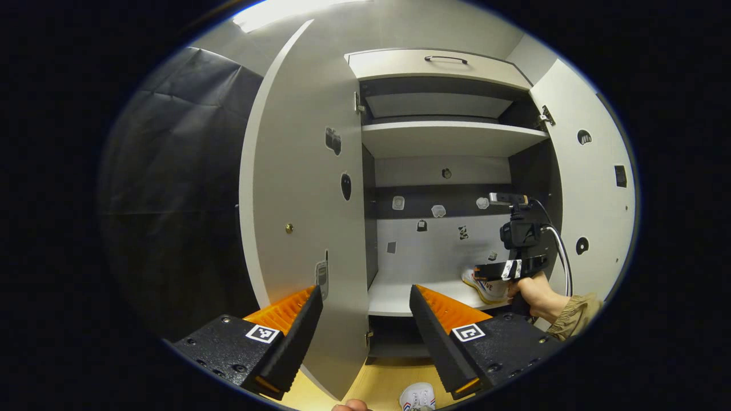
The spot at x=463, y=286 appears at a camera distance of 429 millimeters.
The spot at x=331, y=109 sits 209 millimeters from the camera.
The distance between the lens and the spot at x=269, y=324 is 77 millimeters.
The depth of the spot at x=332, y=267 is 209 millimeters.
The spot at x=379, y=200 lies at roughly 576 millimeters from the camera.
Along the camera's viewing axis, the spot at x=299, y=272 is 141 millimeters out.
